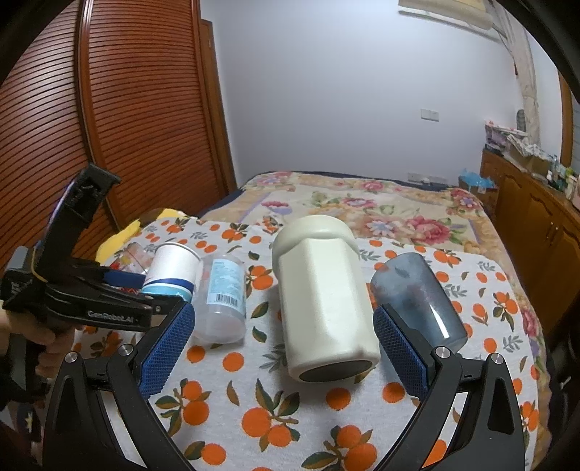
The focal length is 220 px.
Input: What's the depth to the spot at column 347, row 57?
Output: 134.6 cm.
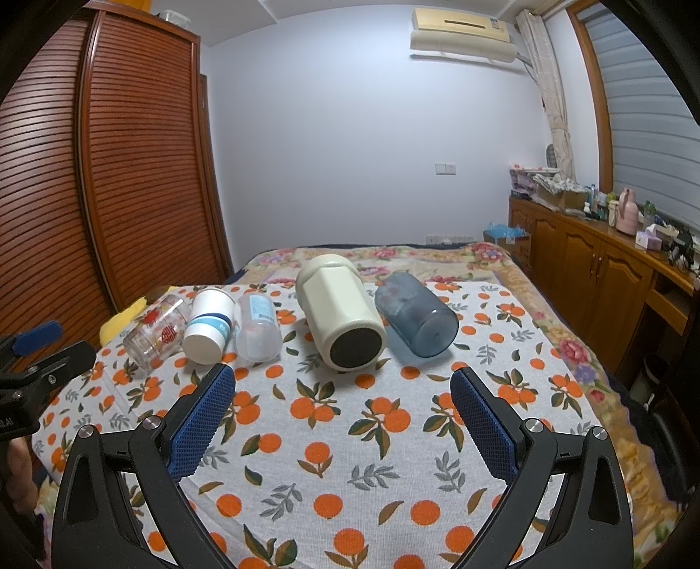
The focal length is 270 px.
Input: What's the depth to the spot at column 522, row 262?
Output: 163.0 cm.
